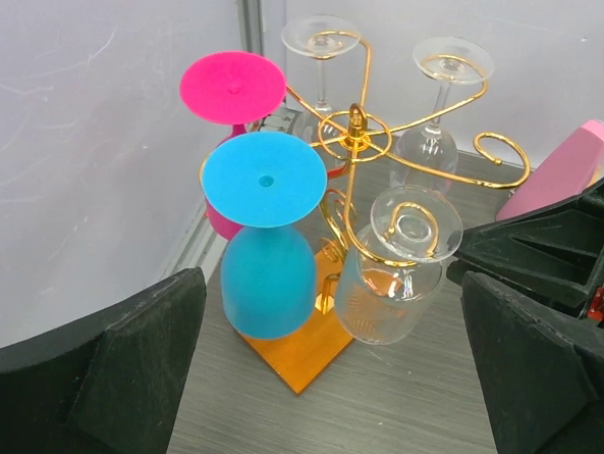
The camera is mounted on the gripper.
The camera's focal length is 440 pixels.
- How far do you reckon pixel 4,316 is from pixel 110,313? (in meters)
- about 0.366 meters
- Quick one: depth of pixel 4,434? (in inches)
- about 2.6 inches
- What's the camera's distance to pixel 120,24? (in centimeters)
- about 44.1 centimeters
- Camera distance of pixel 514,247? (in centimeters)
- about 24.7 centimeters
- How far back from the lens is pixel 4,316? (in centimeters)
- about 40.0 centimeters
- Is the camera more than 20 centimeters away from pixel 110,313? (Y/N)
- N
